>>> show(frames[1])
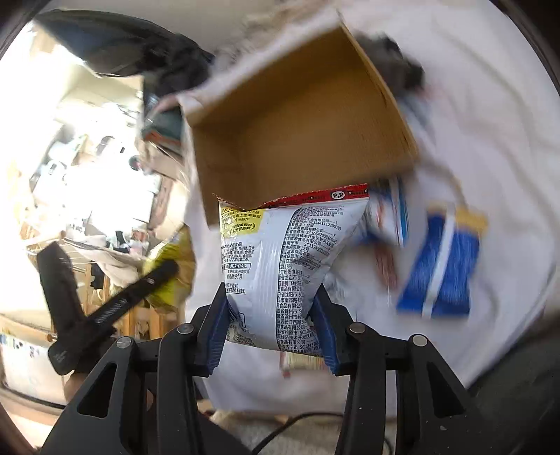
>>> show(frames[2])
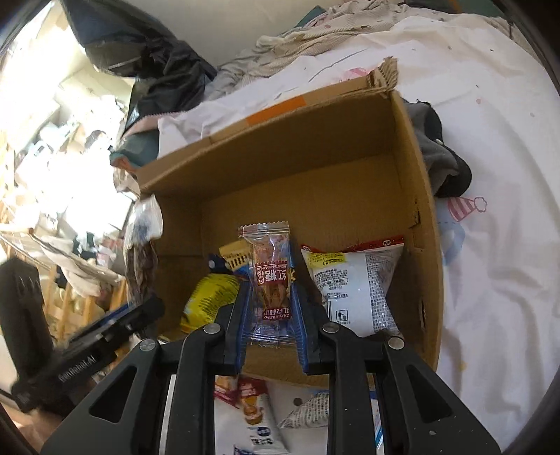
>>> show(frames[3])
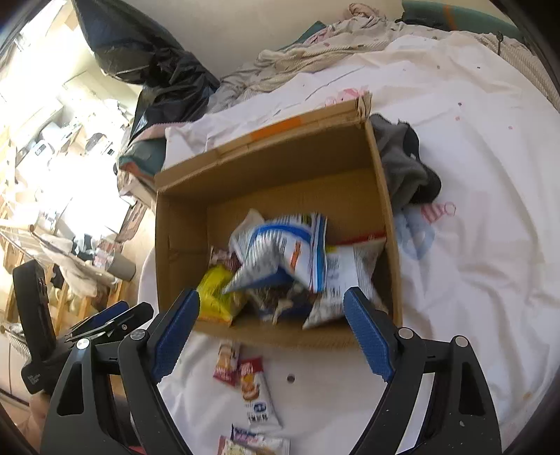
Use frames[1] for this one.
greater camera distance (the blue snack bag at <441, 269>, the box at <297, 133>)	the box
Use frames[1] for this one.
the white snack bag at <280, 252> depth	9.8 cm
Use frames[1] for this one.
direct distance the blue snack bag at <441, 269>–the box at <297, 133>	27.4 cm
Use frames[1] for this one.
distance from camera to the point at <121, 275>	124.5 cm
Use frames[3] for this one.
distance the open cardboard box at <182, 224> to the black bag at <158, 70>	94.5 cm
